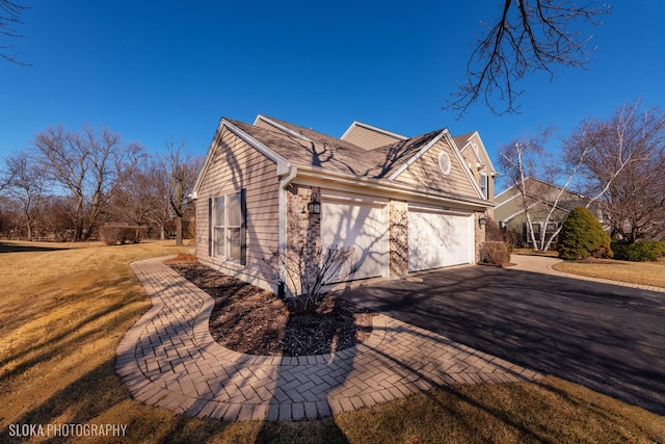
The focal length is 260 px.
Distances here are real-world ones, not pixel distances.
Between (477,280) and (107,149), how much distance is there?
123 ft

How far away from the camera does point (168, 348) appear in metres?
3.51

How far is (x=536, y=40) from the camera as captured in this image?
3553 mm

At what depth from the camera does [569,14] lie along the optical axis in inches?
127

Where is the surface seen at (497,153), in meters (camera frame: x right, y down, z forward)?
(12.66, -5.27, 20.20)

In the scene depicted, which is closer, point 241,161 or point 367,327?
point 367,327

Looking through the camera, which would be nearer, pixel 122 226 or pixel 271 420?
pixel 271 420

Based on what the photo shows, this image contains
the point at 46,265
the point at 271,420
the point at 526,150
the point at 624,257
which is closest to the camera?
the point at 271,420

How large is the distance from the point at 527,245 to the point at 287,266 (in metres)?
23.6

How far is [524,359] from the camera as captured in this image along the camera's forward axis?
334 centimetres

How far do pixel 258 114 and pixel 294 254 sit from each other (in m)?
9.39

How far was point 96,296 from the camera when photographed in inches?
232

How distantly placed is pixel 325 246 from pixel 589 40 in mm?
5461

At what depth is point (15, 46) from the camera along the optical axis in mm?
3752

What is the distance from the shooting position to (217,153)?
9.30 meters

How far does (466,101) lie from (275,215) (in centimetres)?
430

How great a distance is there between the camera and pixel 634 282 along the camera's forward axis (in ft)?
25.8

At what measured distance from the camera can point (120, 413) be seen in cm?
230

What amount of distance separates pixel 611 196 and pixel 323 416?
24.9 metres

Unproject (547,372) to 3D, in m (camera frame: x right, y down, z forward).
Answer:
(2.48, 1.74, 3.03)

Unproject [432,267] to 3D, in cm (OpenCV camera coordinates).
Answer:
(361, 165, 946)

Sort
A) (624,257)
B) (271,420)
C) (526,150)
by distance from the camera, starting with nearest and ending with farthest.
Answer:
(271,420) → (624,257) → (526,150)

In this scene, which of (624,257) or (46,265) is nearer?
(46,265)
